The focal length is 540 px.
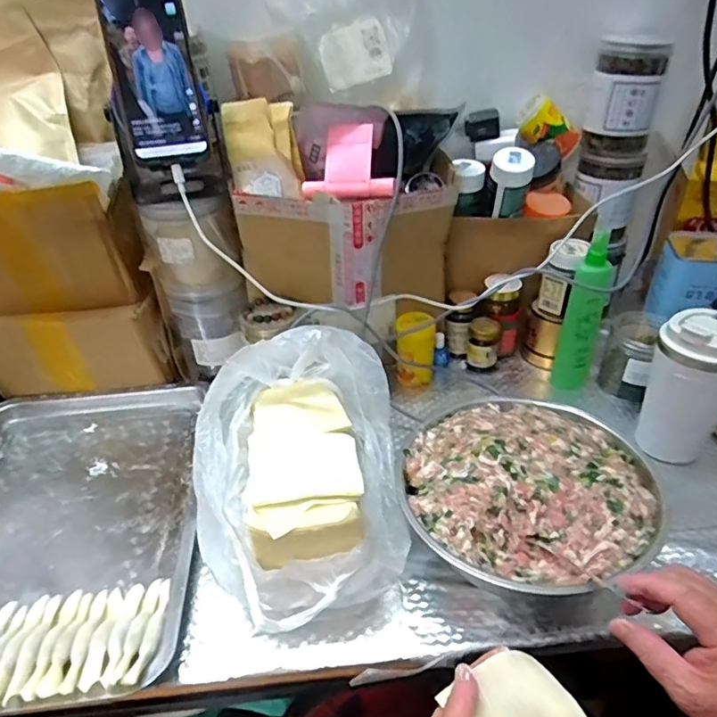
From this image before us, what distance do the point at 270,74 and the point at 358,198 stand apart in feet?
0.644

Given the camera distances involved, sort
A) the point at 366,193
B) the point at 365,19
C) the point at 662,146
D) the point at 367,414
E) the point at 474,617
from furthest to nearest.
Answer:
the point at 662,146, the point at 365,19, the point at 366,193, the point at 367,414, the point at 474,617

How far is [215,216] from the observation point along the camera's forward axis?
62.9 cm

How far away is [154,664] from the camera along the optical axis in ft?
1.346

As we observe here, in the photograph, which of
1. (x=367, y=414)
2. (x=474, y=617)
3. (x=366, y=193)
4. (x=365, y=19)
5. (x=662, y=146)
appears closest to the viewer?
(x=474, y=617)

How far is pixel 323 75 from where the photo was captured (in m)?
0.681

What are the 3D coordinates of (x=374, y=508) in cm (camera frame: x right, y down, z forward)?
(1.4, 13.5, 47.9)

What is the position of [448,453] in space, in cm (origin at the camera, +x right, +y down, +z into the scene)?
(8.5, 9.0, 50.2)

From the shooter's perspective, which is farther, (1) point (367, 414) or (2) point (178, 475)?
(2) point (178, 475)

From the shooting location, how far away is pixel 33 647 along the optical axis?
426 mm

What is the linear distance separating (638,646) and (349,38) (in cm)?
68.1

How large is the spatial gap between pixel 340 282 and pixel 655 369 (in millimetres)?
381

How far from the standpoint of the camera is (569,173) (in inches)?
30.94

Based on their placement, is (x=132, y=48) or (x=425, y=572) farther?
(x=132, y=48)

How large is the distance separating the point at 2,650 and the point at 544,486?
460 millimetres

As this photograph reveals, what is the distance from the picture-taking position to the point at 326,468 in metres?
0.446

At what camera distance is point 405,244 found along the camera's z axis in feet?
2.175

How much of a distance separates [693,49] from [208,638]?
0.853 metres

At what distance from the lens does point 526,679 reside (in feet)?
1.233

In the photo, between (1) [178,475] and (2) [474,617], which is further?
(1) [178,475]

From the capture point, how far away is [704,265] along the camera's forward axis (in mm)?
696

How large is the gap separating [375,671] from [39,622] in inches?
11.31

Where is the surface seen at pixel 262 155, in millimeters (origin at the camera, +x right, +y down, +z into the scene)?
(-107, -227, 623)
